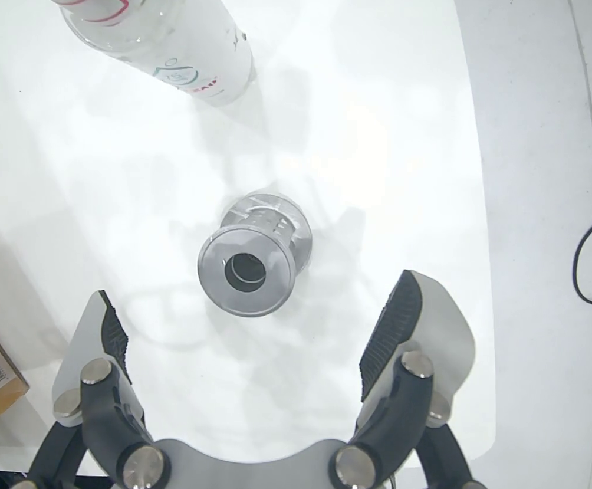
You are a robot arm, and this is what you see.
Compute the depth of the spot at (241,442) in camera coordinates. Report lengths in cm. Roughly is fine. Use a full sentence.
In this image, the depth of the spot at (241,442) is roughly 24 cm.
How far away from the viewer does the spot at (449,312) sit (cm)? Roughly is fine. Use a full sentence.
Seen from the camera, the spot at (449,312) lies at a depth of 9 cm.
whats closer to the camera the spot at (71,127) or the spot at (194,350)
Use a full sentence.
When the spot at (71,127) and the spot at (194,350) are compared by distance to the camera, the closer is the spot at (71,127).
